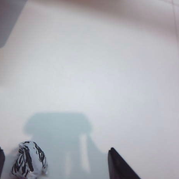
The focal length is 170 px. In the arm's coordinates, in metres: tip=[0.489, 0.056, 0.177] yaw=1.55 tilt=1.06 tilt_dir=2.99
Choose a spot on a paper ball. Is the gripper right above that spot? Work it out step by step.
Paper ball: at (29, 160)
Spot straight below the gripper: (43, 167)
Gap right in the picture ≈ -0.016 m
Gap up in the picture ≈ 0.007 m
Picture right, in the arm's axes = (cos(yaw), sin(yaw)) = (cos(1.55), sin(1.55)) = (0.021, 1.000)
Picture up, in the arm's axes = (-sin(yaw), cos(yaw)) = (-1.000, 0.021)
Move = gap right * picture right + gap up * picture up = -0.016 * (0.021, 1.000) + 0.007 * (-1.000, 0.021) = (-0.007, -0.016) m
Target = tip + move = (0.489, 0.056) + (-0.007, -0.016) = (0.482, 0.040) m
Length of the move = sqrt((-0.007)^2 + (-0.016)^2) = 0.017 m
Lined up (within 0.02 m)? 0.017 < 0.02, so yes
